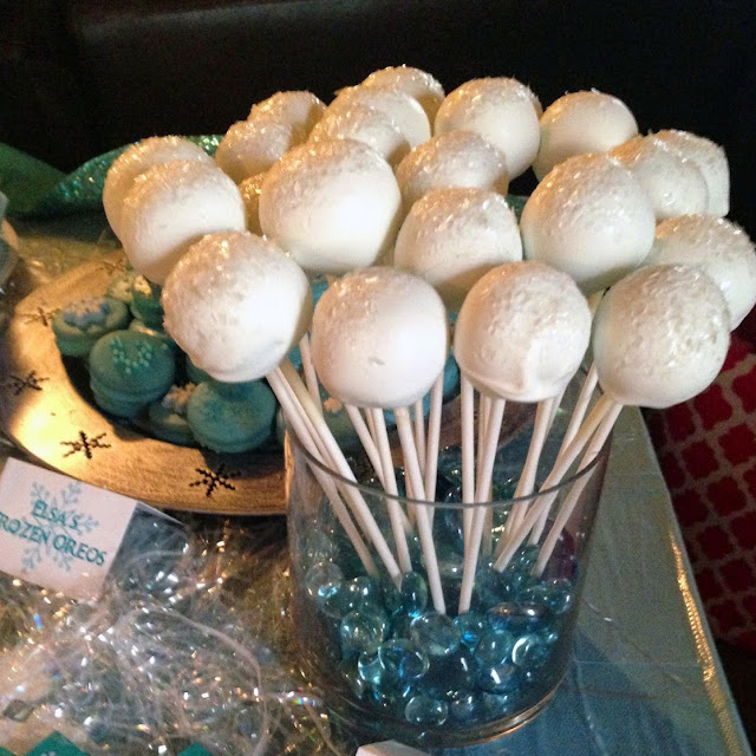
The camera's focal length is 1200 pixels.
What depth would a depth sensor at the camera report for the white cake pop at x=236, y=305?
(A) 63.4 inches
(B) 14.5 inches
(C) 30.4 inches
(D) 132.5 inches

B

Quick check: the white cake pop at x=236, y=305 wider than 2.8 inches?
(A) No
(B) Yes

A

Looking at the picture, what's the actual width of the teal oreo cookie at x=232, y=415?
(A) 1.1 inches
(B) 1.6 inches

B

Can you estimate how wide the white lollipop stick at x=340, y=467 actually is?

0.2 inches.

